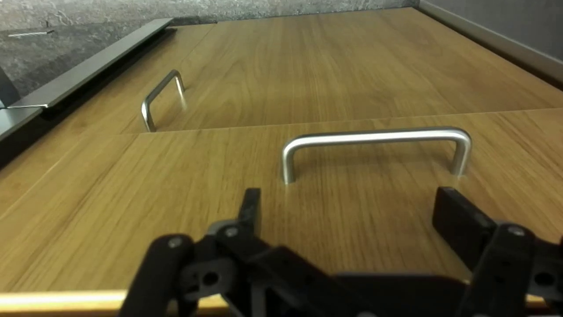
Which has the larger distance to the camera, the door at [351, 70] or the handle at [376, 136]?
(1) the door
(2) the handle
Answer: 1
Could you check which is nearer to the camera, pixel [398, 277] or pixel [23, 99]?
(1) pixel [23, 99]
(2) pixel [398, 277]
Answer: 2
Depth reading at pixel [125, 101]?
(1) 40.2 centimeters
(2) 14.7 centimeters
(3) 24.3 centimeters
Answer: 1
